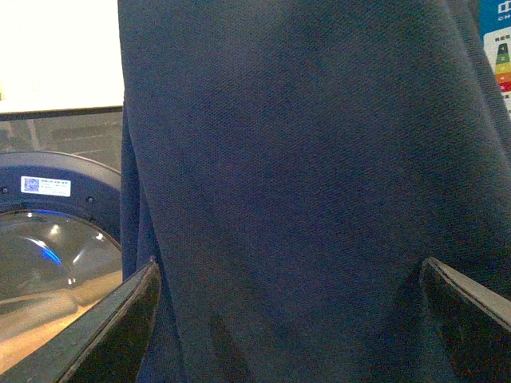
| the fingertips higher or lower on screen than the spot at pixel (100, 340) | higher |
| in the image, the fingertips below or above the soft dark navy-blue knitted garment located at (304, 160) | below |
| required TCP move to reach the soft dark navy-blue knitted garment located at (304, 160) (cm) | right: 0.9, then up: 2.6, then forward: 2.3 |
